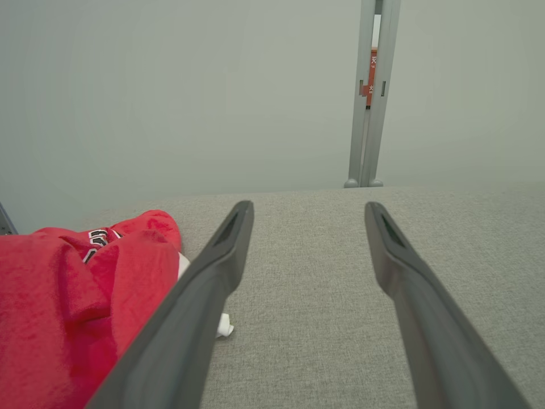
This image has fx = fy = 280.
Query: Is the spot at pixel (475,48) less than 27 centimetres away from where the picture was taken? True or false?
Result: false
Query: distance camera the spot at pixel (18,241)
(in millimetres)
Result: It's 174 millimetres away.
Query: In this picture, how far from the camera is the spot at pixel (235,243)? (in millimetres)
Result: About 85 millimetres.
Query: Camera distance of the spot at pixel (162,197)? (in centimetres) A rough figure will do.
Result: I'd estimate 79 centimetres.
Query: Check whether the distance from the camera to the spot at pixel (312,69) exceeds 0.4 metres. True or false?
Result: true
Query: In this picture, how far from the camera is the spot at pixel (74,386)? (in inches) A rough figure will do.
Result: 6 inches from the camera.
